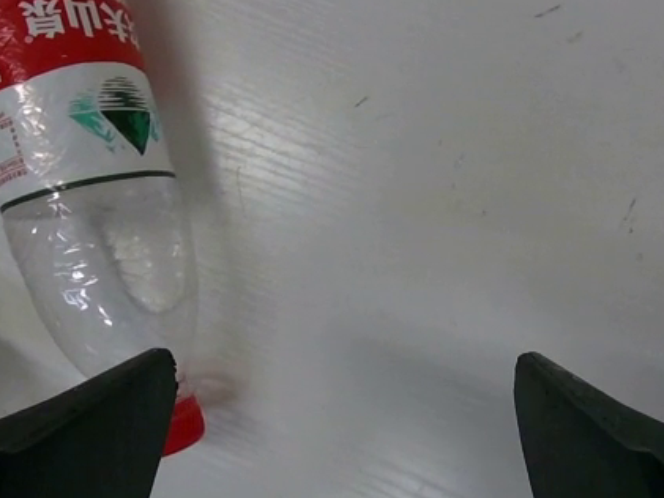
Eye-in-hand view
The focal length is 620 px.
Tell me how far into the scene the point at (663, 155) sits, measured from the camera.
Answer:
23.9 cm
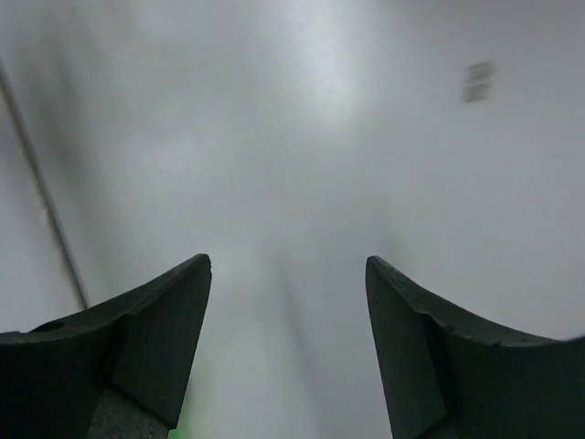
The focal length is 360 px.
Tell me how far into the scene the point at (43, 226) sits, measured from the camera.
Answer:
34.0 cm
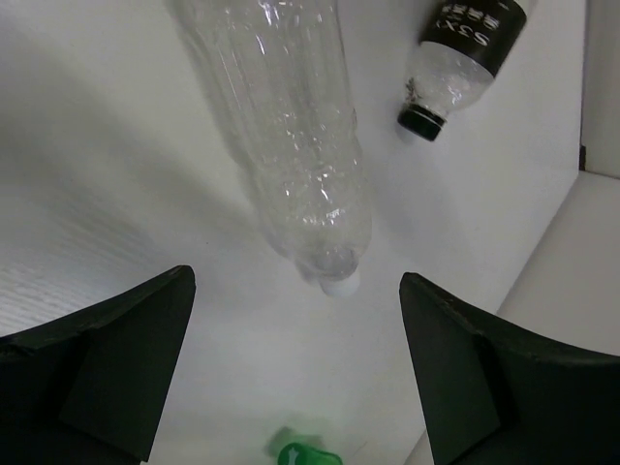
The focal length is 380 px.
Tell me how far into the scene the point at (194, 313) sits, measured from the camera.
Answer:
24.4 cm
